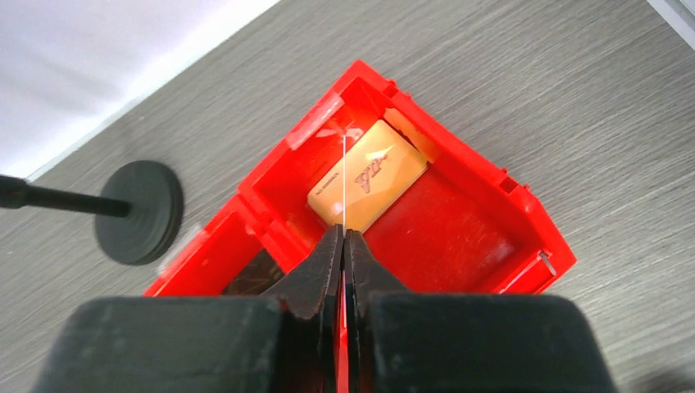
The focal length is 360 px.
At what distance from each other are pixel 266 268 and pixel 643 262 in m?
0.272

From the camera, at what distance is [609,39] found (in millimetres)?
259

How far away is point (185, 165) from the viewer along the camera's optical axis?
36.5 cm

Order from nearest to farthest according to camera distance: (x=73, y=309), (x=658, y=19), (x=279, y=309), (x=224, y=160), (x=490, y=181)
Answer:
(x=279, y=309) → (x=490, y=181) → (x=658, y=19) → (x=224, y=160) → (x=73, y=309)

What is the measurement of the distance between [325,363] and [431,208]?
0.725 ft

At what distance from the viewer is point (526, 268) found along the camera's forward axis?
0.683ft

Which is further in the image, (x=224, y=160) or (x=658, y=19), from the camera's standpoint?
(x=224, y=160)

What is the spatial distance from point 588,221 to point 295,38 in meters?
0.299

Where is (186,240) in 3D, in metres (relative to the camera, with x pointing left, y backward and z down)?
(0.161, -0.348, 0.042)

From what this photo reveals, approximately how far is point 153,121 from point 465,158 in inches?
13.69

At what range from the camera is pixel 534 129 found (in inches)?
10.35

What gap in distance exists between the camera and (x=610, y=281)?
0.231m

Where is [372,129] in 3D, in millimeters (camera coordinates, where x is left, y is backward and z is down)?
(-18, -286, -55)

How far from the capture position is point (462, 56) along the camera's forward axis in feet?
0.957

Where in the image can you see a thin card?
[344, 176]

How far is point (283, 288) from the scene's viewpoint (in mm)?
85

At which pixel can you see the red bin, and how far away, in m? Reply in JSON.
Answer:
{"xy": [447, 225], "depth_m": 0.269}

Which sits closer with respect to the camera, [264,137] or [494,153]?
[494,153]

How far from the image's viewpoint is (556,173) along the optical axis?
0.831ft
